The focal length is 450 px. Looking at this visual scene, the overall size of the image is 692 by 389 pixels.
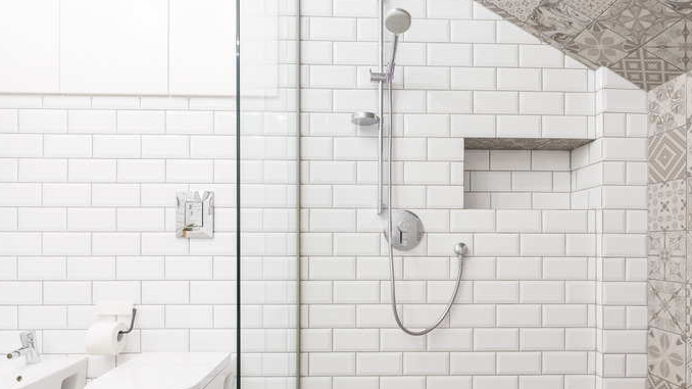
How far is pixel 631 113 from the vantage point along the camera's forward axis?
5.50 feet

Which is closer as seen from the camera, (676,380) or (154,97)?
(676,380)

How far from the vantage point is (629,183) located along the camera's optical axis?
5.44 ft

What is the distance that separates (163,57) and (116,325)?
1.09 meters

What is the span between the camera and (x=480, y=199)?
6.00ft

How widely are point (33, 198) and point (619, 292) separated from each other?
2329 mm

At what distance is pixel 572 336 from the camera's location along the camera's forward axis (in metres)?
1.68

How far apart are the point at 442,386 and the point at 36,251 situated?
171 cm

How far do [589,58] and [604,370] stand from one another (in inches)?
45.8

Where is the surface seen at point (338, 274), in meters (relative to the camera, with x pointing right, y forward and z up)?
(-0.03, 1.71, -0.30)

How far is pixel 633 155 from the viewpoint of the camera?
5.46ft

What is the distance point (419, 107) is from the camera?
1.73 metres

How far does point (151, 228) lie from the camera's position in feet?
6.20

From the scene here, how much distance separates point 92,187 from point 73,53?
0.55 metres

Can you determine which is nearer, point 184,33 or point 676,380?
point 676,380

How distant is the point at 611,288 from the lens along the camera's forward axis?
1.65 metres

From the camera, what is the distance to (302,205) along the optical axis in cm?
173

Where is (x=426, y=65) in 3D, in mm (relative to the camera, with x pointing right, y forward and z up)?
(309, 1736, 494)

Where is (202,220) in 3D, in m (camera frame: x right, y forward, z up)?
(-0.59, 1.88, -0.11)

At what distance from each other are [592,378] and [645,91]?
1.10m
